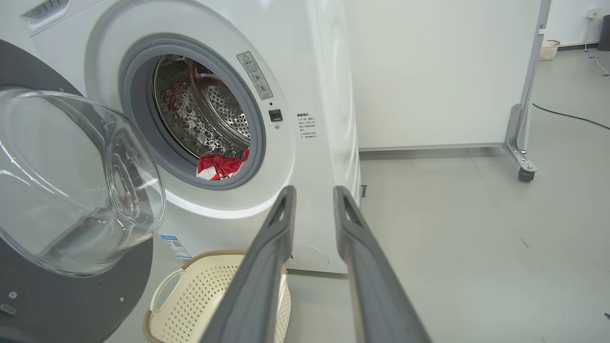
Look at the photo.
> Guess how far the spot at pixel column 476, row 332 is from the lens. Answer in cm. Format: JSON
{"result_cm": 46.0}
> What's the length of the vector from the spot at pixel column 510, row 115 to the spot at pixel column 69, row 264? Answer in cm. Format: JSON
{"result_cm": 122.0}
> The spot at pixel column 116, row 50: less than 29 cm from camera? Format: JSON
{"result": false}
